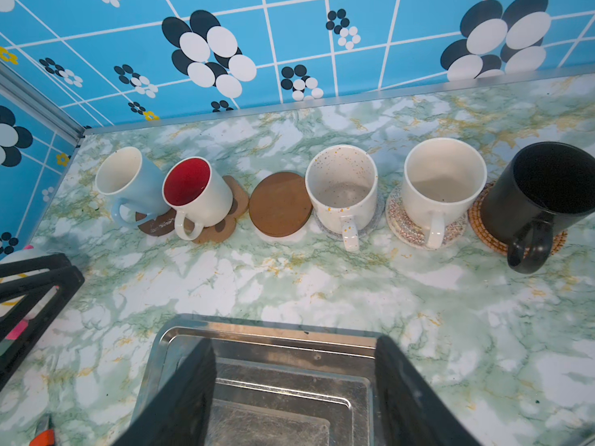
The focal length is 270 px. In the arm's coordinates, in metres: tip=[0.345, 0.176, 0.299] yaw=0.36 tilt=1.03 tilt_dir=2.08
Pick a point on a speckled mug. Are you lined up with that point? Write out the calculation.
Speckled mug: at (340, 177)
Where the gripper would land, going straight down: (341, 369)
Offset right in the picture ≈ 0.023 m
Offset up in the picture ≈ 0.235 m
Picture right, in the arm's axes = (cos(yaw), sin(yaw)) = (cos(0.36), sin(0.36)) = (0.936, 0.352)
Picture up, in the arm's axes = (-sin(yaw), cos(yaw)) = (-0.352, 0.936)
Move = offset right × picture right + offset up × picture up = 0.023 × (0.936, 0.352) + 0.235 × (-0.352, 0.936) = (-0.061, 0.228) m
New position = tip + move = (0.345, 0.176) + (-0.061, 0.228) = (0.284, 0.404) m
Length of the move = √((-0.061)² + 0.228²) = 0.236 m
Lined up (within 0.02 m)? 0.236 ≥ 0.02, so no
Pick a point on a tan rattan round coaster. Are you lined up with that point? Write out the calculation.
Tan rattan round coaster: at (475, 217)
Where the gripper would land, going straight down: (341, 369)
Offset right in the picture ≈ 0.196 m
Offset up in the picture ≈ 0.169 m
Picture right, in the arm's axes = (cos(yaw), sin(yaw)) = (cos(0.36), sin(0.36)) = (0.936, 0.352)
Picture up, in the arm's axes = (-sin(yaw), cos(yaw)) = (-0.352, 0.936)
Move = offset right × picture right + offset up × picture up = 0.196 × (0.936, 0.352) + 0.169 × (-0.352, 0.936) = (0.124, 0.227) m
New position = tip + move = (0.345, 0.176) + (0.124, 0.227) = (0.469, 0.403) m
Length of the move = √(0.124² + 0.227²) = 0.259 m
Lined up (within 0.02 m)? 0.259 ≥ 0.02, so no
